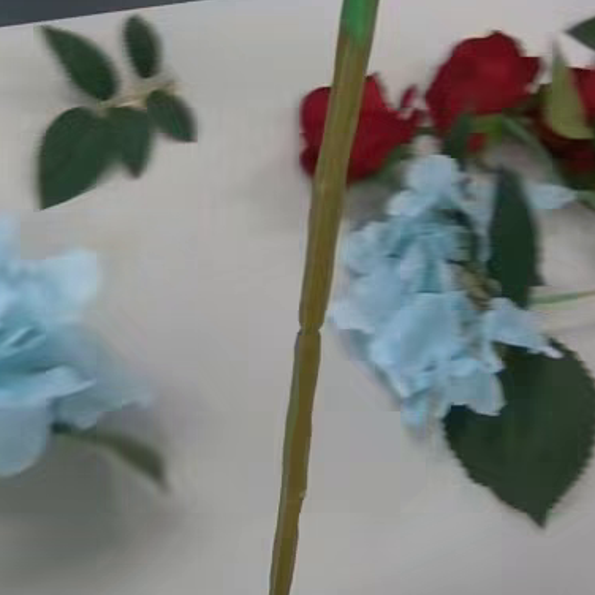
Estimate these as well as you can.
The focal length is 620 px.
**To retreat from the bloom located at 496,73, should a gripper at the image's centre head left or right in the picture?**
Left.

**Splitting the image down the middle and listing items per half, on which half's list, left or right, does the bloom located at 496,73 not appear?**
Left.

